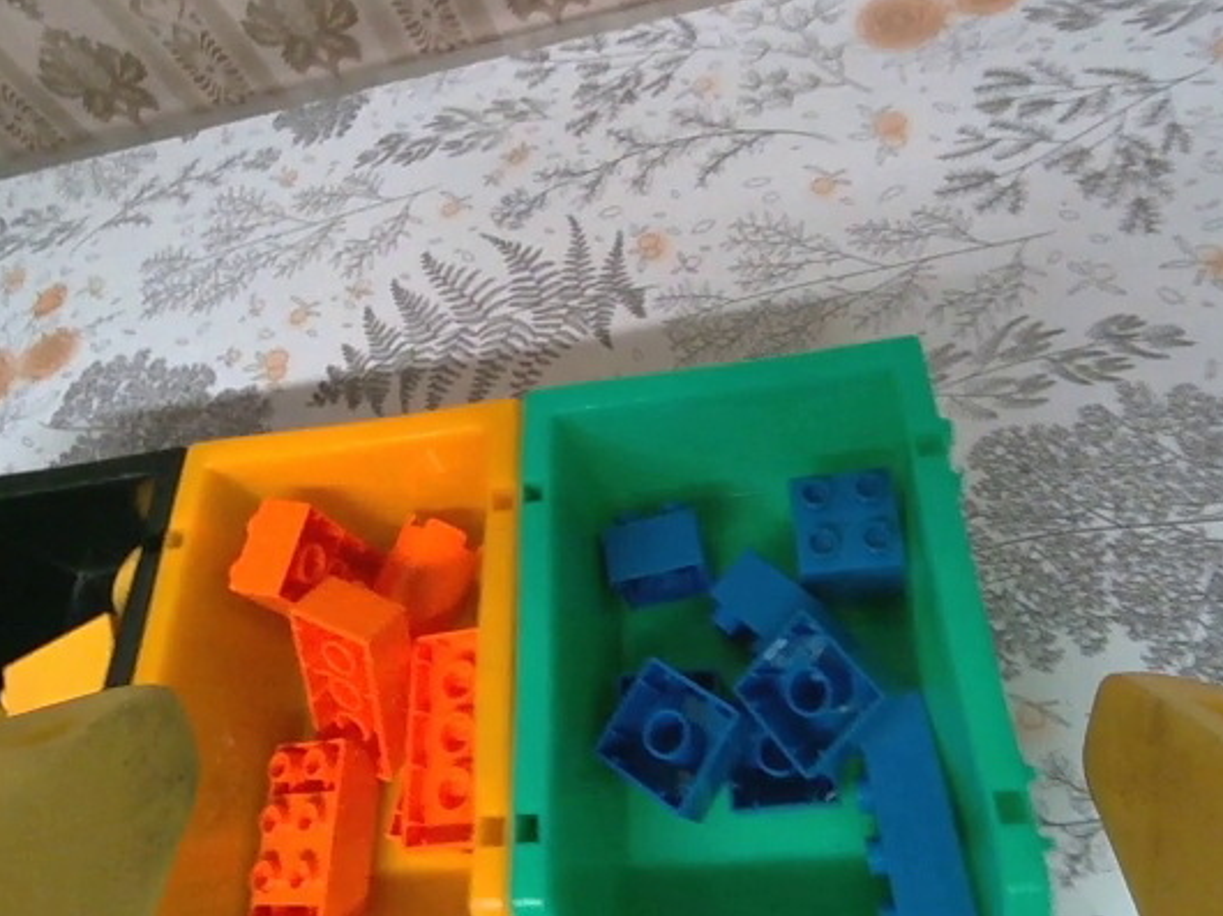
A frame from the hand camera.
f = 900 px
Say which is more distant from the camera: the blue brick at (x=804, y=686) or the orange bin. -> the orange bin
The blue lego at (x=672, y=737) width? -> 0.036 m
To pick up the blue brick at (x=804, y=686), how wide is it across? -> 0.035 m
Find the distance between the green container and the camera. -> 0.286 m
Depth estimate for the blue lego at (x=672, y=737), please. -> 0.258 m
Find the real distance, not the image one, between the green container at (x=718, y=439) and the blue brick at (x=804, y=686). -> 0.078 m
